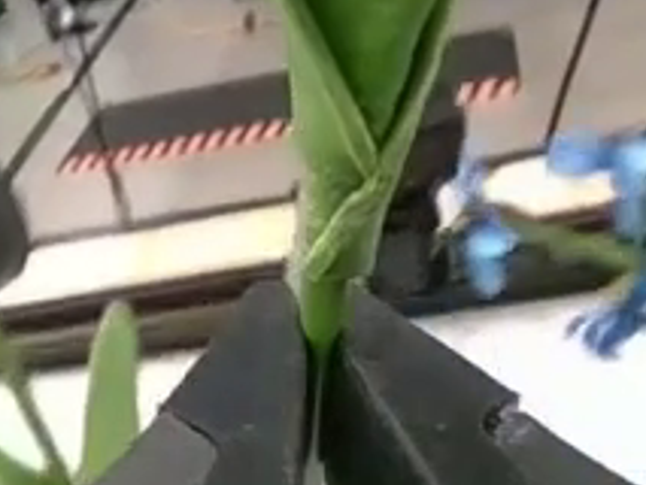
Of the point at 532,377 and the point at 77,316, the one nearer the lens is the point at 532,377.
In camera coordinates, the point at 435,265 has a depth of 25 inches.
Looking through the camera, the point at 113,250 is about 31 inches away.
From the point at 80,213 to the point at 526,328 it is 97 inches.
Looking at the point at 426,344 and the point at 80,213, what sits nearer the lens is the point at 426,344.
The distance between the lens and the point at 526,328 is 24 inches.
